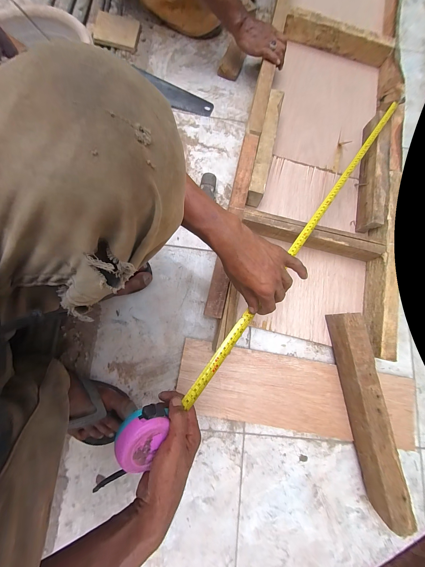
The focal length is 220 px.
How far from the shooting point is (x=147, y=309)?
0.505m

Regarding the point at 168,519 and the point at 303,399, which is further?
the point at 303,399

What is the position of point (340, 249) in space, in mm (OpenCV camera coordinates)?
(301, -79, 513)

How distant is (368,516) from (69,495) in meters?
0.594

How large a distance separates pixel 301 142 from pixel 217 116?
0.836ft

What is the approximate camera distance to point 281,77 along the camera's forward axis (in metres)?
0.650

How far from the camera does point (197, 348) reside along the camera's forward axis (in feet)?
1.589

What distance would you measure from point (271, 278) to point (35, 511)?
0.326 meters

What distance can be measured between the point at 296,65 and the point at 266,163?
44.5 centimetres

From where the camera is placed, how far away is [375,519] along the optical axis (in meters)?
0.436

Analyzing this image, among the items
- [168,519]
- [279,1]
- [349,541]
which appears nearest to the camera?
[168,519]

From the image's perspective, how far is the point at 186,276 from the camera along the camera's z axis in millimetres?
530

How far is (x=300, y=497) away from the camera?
44.4cm

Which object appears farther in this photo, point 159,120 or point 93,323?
point 93,323

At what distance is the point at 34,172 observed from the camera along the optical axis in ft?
0.333

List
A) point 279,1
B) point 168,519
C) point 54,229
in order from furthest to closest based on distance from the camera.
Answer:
point 279,1 → point 168,519 → point 54,229

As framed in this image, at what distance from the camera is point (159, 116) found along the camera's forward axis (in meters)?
0.131

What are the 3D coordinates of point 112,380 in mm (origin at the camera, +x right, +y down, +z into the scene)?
(-215, 209, 469)

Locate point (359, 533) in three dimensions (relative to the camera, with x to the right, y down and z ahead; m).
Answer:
(0.289, 0.492, 0.431)

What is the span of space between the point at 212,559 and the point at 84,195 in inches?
25.40

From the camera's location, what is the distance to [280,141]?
601 mm

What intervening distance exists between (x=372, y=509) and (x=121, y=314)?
0.655 metres

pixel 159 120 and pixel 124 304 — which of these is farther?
pixel 124 304
